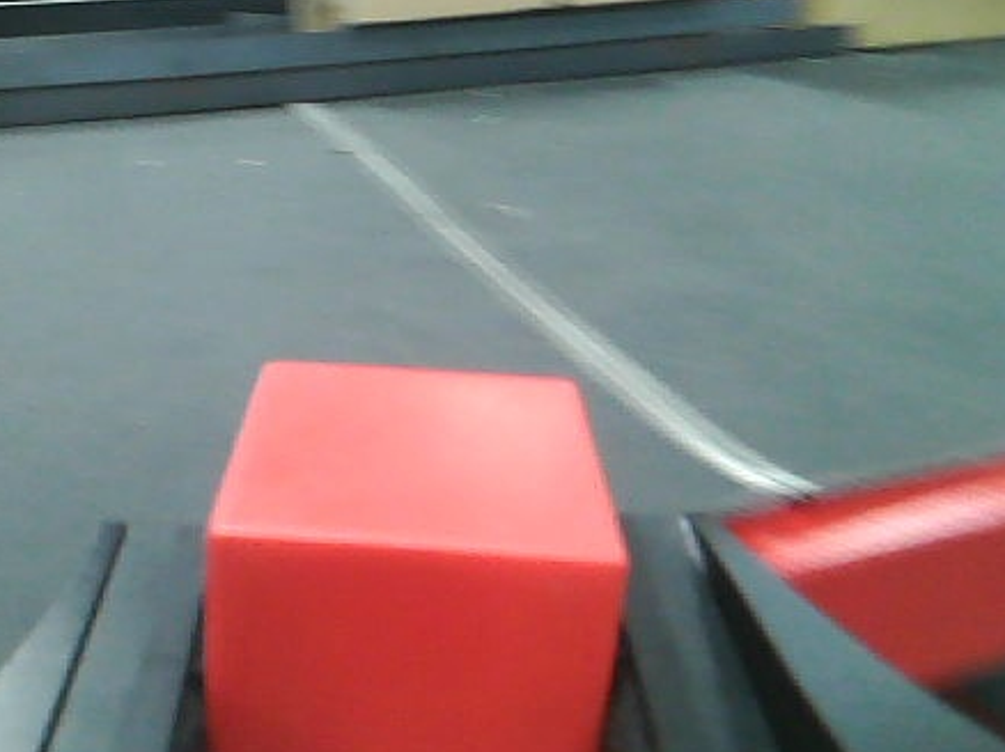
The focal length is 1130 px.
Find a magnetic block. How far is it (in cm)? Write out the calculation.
Pixel: (418, 565)
Edges: (205, 615), (618, 627)
Apparent span = √((618 - 205)² + (627 - 615)²) = 413 px
Actual span ≈ 3.3 cm
Depth = focal length × actual span / apparent span = 1130 × 3.3 / 413 = 9.0 cm
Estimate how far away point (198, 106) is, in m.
1.357
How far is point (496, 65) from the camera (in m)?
1.460
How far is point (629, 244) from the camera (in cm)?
90.9
